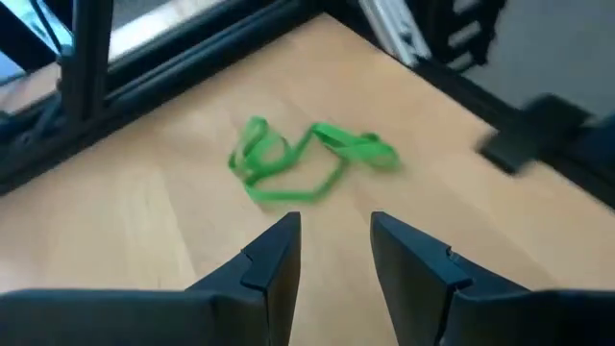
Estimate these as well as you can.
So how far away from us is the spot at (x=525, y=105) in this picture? Roughly 17.4 cm from the viewpoint.
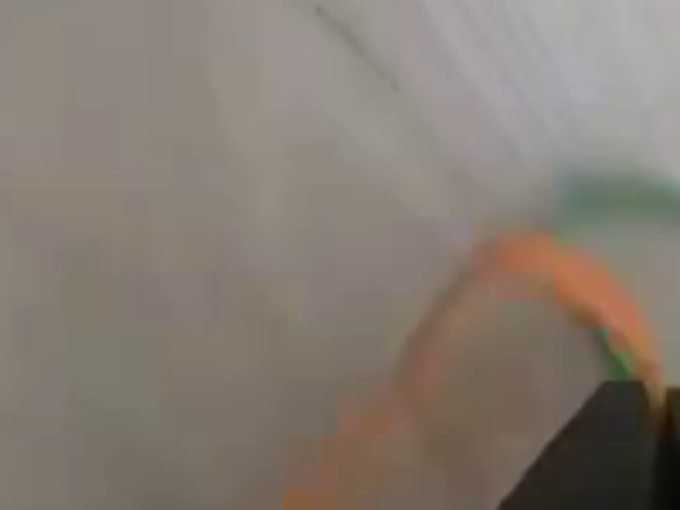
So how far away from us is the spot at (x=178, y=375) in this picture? Roughly 15.3 cm from the viewpoint.
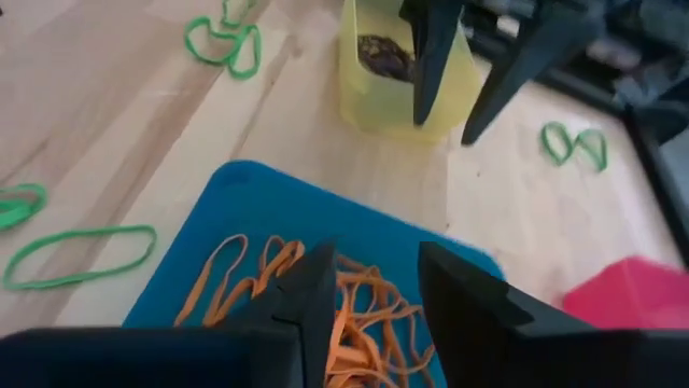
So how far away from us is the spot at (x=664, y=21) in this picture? Roughly 16.7 cm from the viewpoint.
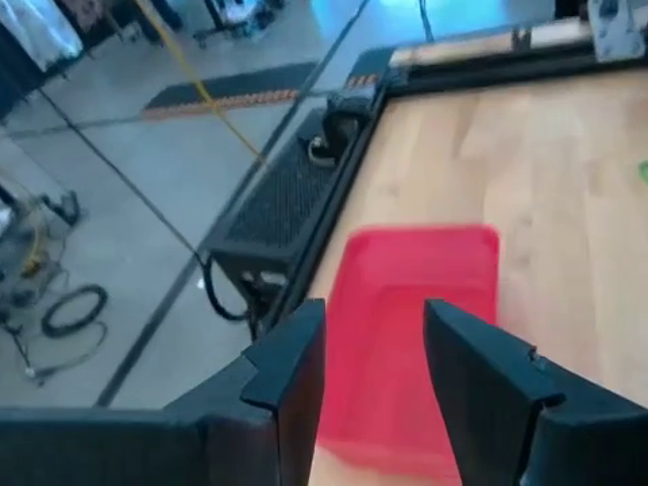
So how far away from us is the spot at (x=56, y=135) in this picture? Roughly 387.2 cm from the viewpoint.
